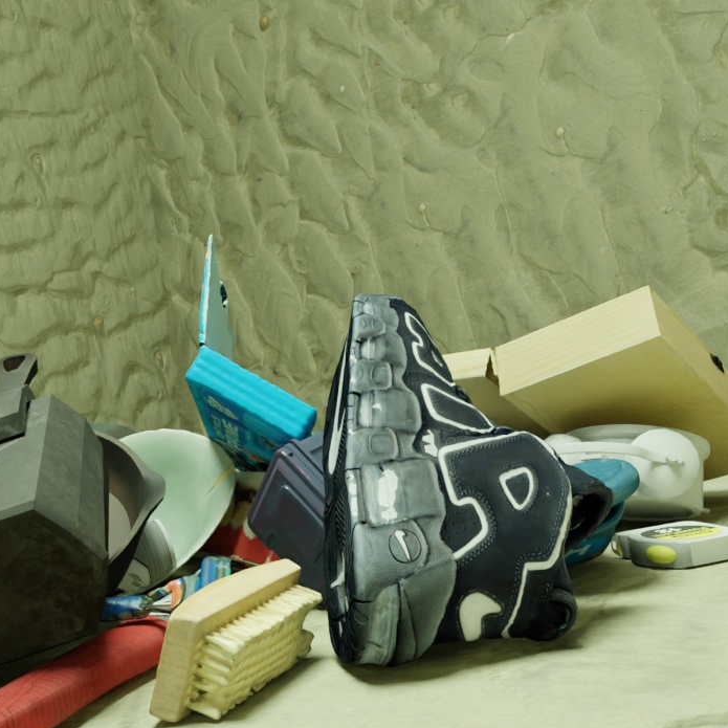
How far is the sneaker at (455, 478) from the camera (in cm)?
52.8
